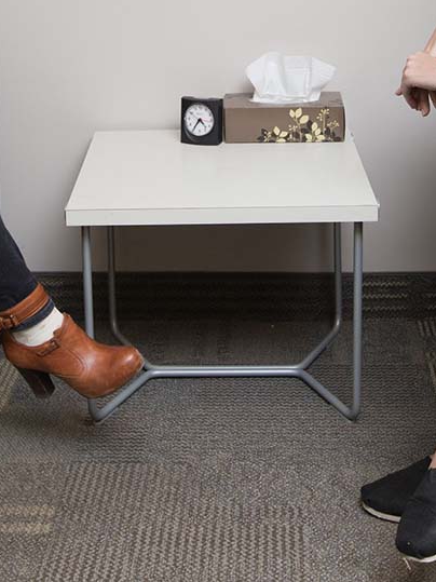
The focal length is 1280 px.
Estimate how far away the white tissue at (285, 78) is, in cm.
244.3
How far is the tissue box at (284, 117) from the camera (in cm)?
238.1
